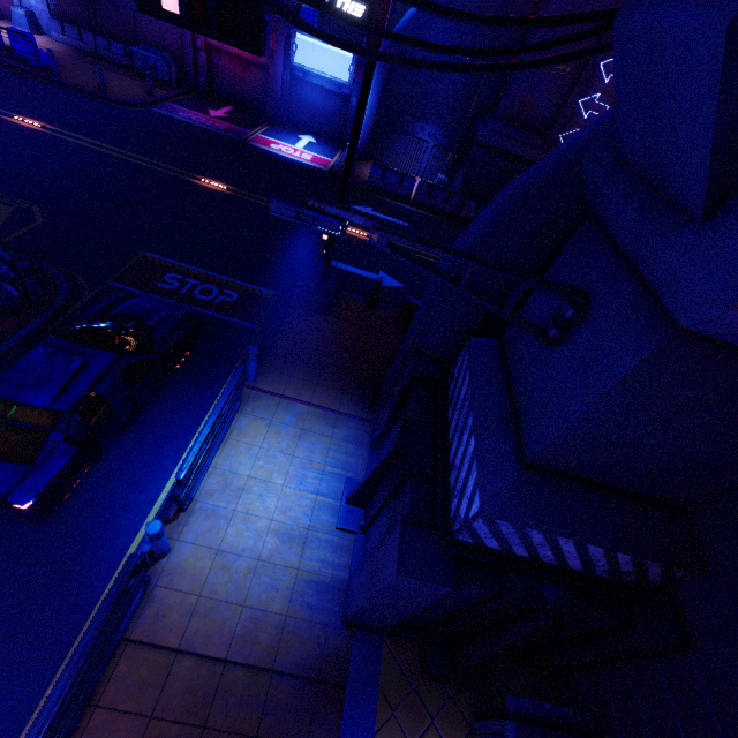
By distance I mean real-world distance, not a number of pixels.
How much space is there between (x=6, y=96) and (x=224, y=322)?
54.2 ft

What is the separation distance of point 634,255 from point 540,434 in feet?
6.01

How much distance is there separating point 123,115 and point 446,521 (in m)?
23.1

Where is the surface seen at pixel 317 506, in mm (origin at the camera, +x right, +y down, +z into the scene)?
(-1017, 2731, 7312)

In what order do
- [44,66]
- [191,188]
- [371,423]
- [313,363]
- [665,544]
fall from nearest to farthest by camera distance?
[665,544]
[371,423]
[313,363]
[191,188]
[44,66]

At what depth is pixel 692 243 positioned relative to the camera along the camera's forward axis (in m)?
2.38

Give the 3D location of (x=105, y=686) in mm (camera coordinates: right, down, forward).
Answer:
(-3506, 4227, 4910)

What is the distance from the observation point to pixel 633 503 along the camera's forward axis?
4.09 meters

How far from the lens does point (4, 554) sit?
5.69m

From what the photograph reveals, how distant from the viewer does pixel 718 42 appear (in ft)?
6.00

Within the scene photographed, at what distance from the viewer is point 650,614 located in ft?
15.4

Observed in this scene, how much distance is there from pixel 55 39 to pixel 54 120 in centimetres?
1208

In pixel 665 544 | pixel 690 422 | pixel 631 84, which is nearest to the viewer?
pixel 631 84

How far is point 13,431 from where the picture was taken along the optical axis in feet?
17.9

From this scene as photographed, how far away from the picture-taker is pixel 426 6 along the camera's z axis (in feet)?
15.8

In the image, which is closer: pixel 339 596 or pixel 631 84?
pixel 631 84

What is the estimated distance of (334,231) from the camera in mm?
3447

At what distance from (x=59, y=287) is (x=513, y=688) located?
42.6 feet

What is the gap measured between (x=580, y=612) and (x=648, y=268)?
422 centimetres

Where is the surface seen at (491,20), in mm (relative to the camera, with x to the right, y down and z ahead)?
(1608, -4568, 4832)

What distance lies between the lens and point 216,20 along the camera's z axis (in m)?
7.28

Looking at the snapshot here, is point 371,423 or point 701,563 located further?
point 371,423
